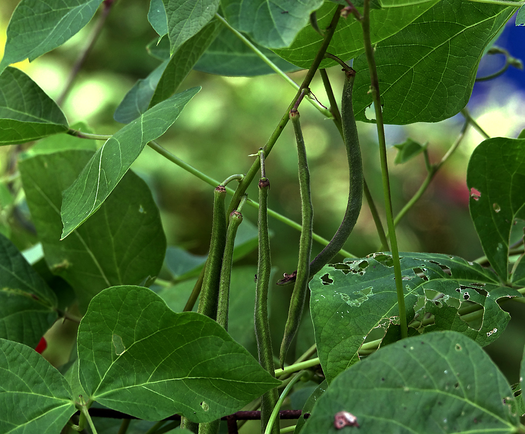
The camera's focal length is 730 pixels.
Prompt: Along the viewing direction, how far away is the long slender bean pod @ <263, 300>?
A) 12 centimetres B) 8 centimetres C) 30 centimetres D) 19 centimetres
Response: C) 30 centimetres

Prompt: distance camera the leaf with insect holes @ <377, 301>
A) 8 centimetres B) 16 centimetres C) 31 centimetres
Response: C) 31 centimetres

Prompt: camera to pixel <37, 206> distance pls
A) 12 centimetres B) 41 centimetres C) 22 centimetres
Response: B) 41 centimetres

